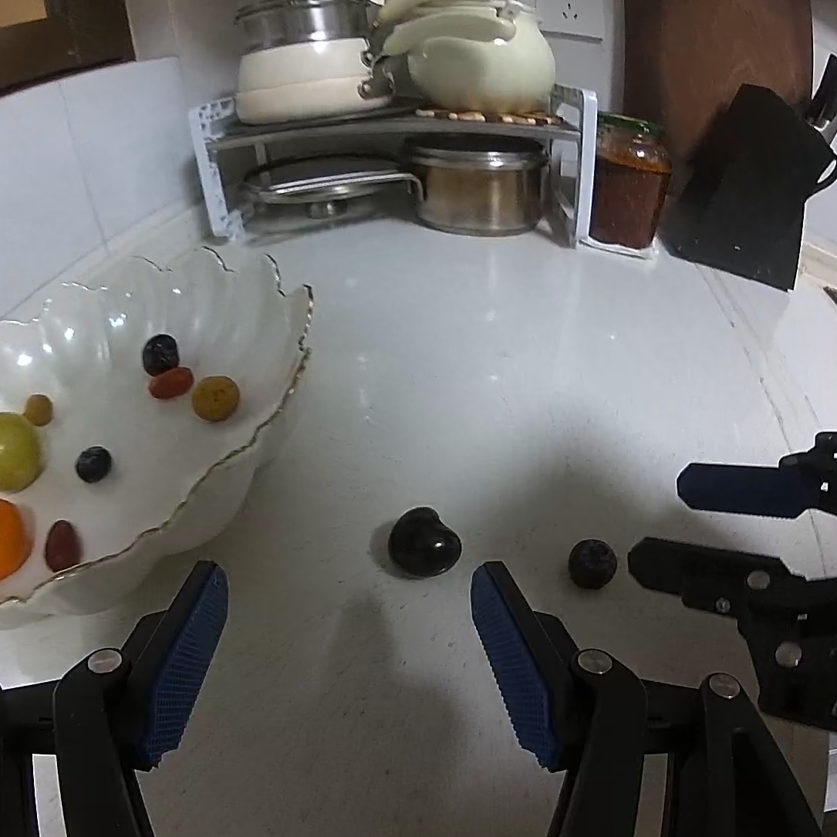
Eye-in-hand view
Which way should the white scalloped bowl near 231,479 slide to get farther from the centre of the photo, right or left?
Left
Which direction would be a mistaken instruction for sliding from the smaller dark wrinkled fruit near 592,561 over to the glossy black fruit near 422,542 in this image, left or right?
Right
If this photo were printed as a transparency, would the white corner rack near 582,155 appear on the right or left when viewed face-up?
Right
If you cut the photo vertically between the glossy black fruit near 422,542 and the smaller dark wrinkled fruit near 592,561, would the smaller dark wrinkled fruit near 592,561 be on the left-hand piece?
No
